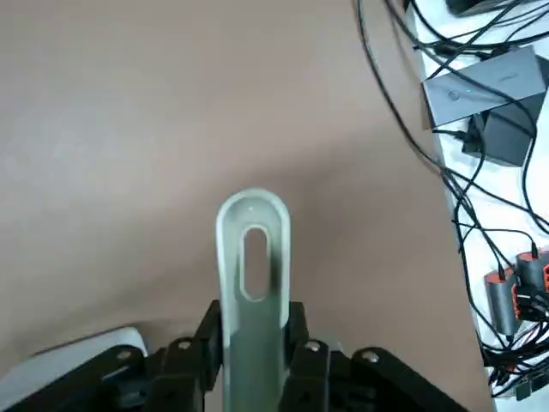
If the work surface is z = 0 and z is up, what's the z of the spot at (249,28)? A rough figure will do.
Its height is 0.00 meters.
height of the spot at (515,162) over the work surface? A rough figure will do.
Its height is 0.02 meters.
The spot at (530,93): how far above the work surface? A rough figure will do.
It's 0.06 meters up.
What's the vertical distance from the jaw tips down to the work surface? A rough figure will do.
I'd estimate 0.27 meters.
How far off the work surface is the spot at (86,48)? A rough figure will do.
It's 0.00 meters up.
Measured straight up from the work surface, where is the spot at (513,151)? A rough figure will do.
It's 0.02 meters up.
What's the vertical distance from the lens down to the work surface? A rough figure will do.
The camera is at 0.41 meters.
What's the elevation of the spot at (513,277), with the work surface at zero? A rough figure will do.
Its height is 0.02 meters.
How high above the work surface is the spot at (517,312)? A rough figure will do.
Its height is 0.03 meters.
